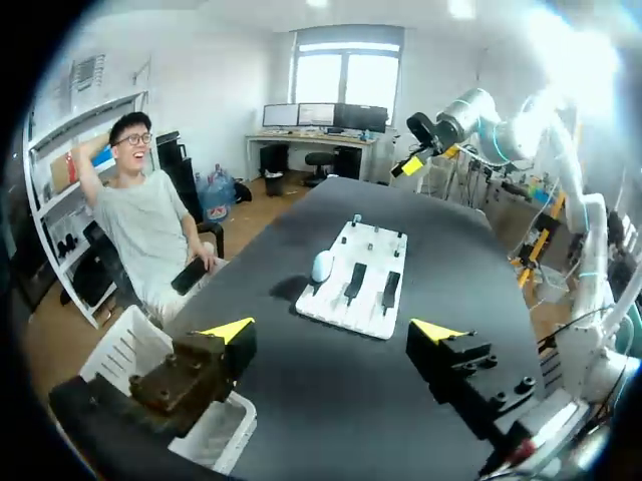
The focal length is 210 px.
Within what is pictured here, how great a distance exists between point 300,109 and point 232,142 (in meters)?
0.984

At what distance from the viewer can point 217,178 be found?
186.2 cm

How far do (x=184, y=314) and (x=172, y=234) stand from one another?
60.2 centimetres

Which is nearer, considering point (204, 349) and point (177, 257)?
point (204, 349)

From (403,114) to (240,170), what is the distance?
2355 mm

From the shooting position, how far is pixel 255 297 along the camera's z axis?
0.339 meters

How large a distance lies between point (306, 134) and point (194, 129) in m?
1.326

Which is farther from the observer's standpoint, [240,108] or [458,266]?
[240,108]

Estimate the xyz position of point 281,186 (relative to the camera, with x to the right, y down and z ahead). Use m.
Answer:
(-0.590, -0.701, 2.432)

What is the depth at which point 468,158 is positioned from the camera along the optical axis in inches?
76.63

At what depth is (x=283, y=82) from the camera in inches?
95.59

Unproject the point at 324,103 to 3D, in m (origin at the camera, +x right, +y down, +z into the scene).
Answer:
(-0.073, -1.764, 2.208)

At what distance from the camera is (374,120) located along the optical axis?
2149 mm

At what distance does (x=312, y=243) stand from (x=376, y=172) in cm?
257.6

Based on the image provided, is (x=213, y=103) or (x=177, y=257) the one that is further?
(x=213, y=103)

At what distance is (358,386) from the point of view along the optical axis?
22.4 cm

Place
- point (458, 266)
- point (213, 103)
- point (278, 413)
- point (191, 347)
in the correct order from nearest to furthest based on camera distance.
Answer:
1. point (191, 347)
2. point (278, 413)
3. point (458, 266)
4. point (213, 103)

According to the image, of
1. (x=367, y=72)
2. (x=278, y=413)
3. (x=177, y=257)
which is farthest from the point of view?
(x=367, y=72)

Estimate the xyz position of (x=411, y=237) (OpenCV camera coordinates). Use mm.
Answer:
(208, -18, 512)

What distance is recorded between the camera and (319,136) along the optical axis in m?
2.162

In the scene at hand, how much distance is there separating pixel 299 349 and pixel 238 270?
0.685ft

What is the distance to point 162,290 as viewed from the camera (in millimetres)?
556

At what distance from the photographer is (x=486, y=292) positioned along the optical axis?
0.358 m
